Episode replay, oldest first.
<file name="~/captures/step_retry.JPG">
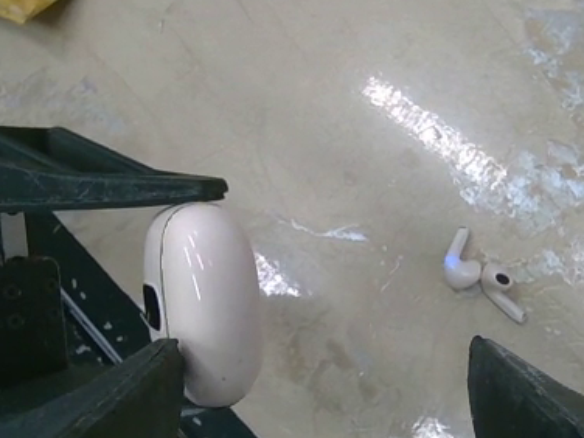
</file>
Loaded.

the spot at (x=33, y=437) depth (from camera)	0.084 m.
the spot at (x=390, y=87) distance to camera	0.343 m.
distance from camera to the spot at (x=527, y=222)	0.298 m.
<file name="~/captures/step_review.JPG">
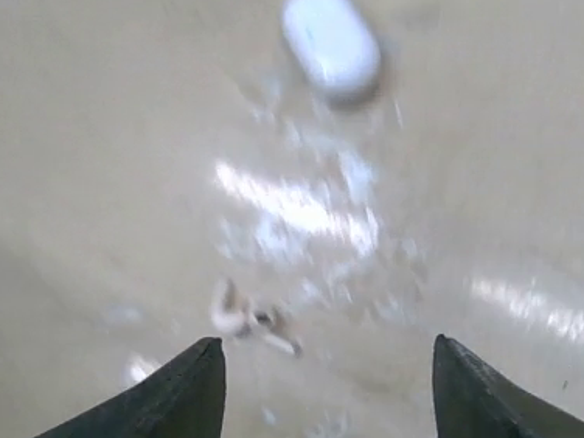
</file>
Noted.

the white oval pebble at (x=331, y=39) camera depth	0.315 m.
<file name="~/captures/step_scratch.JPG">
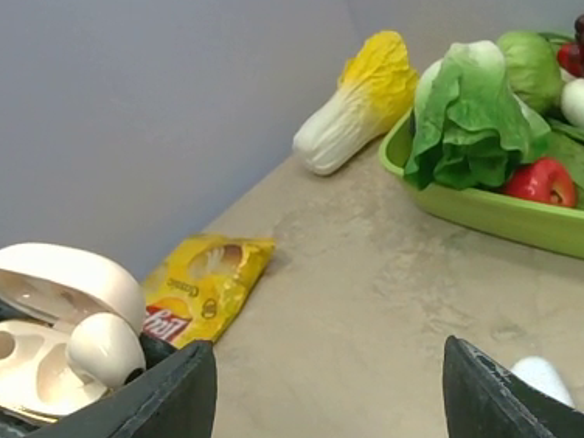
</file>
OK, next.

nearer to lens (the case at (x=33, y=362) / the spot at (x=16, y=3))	The case at (x=33, y=362).
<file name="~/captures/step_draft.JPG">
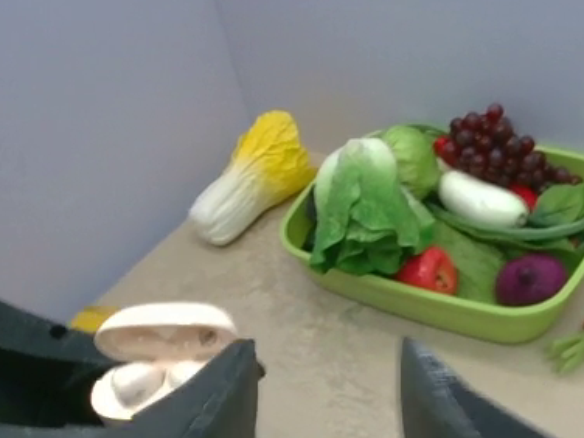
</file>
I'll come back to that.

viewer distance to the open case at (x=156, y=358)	0.228 m.
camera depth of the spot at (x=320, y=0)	0.832 m.
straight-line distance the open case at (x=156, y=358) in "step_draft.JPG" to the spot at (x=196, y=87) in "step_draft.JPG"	0.784 m.
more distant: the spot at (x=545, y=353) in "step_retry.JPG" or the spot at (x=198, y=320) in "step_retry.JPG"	The spot at (x=545, y=353) in "step_retry.JPG".
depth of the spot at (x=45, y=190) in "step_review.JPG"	0.379 m.
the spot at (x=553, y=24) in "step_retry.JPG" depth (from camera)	0.312 m.
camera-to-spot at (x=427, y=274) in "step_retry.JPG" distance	0.313 m.
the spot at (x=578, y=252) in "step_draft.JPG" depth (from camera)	0.630 m.
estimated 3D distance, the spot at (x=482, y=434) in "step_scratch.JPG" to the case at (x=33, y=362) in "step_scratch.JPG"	0.111 m.
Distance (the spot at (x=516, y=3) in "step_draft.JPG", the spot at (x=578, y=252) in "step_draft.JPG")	0.276 m.
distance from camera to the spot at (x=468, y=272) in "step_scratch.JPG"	0.609 m.
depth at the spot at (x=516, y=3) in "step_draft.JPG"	0.666 m.
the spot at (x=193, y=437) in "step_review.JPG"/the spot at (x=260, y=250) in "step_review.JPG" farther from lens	The spot at (x=260, y=250) in "step_review.JPG".
